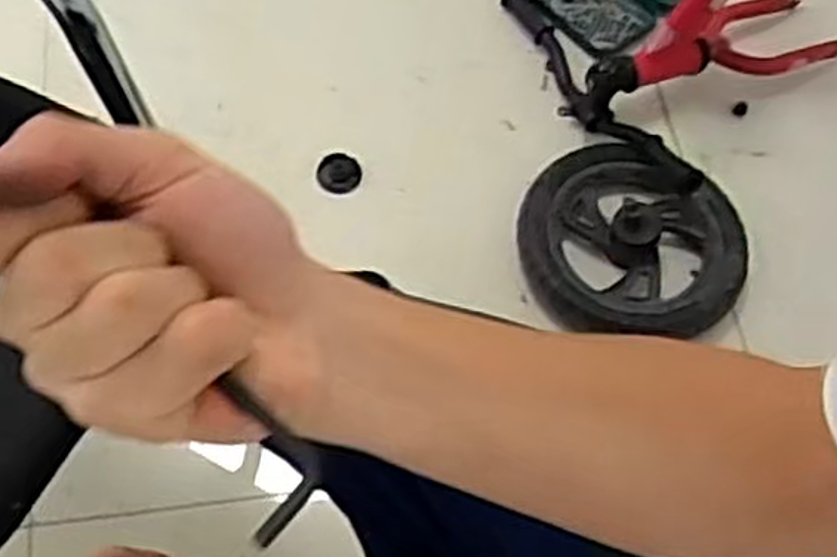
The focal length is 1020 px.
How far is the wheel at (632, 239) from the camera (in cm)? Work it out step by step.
Edges: (515, 239), (748, 239)
Physical size ≈ 27.0 cm
Size in pixels = 748 - 515 = 233 px
Distance from the camera = focal length · physical size / size in pixels = 1020 · 27.0 / 233 = 118.2 cm
